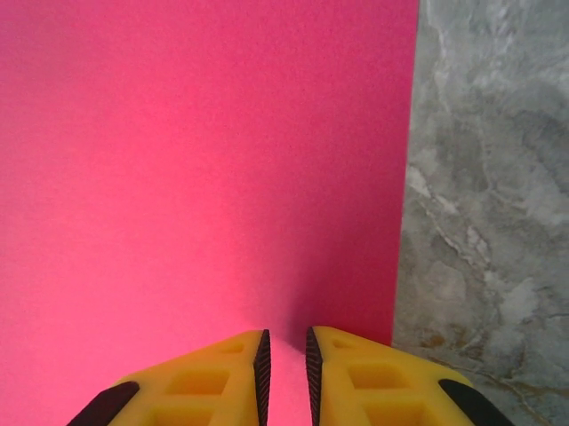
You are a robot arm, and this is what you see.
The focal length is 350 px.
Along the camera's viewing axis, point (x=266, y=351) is 3 in out.
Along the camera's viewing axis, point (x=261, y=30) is 3 in out.
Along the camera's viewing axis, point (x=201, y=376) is 3 in out.
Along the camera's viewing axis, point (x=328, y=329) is 3 in out.
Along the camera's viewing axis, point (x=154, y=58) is 4 in out.
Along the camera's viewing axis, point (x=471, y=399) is 2 in out.
